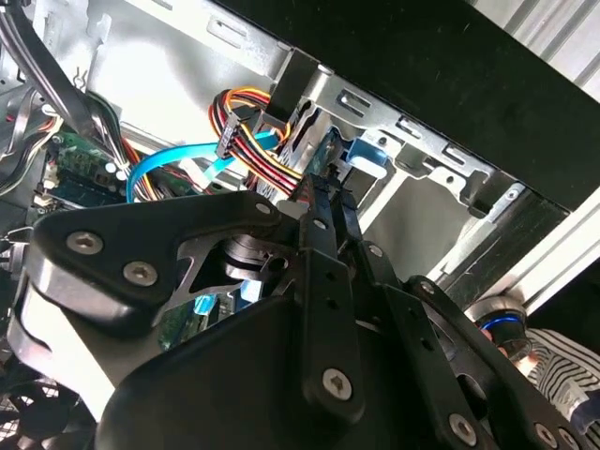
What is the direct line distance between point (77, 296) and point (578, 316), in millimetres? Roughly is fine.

They're about 837 millimeters apart.

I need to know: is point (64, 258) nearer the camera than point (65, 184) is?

yep

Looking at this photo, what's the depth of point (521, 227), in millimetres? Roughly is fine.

I'd estimate 156 millimeters.

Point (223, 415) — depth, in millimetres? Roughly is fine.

Around 58 millimeters.

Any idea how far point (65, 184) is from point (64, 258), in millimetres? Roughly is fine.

Just about 267 millimeters.

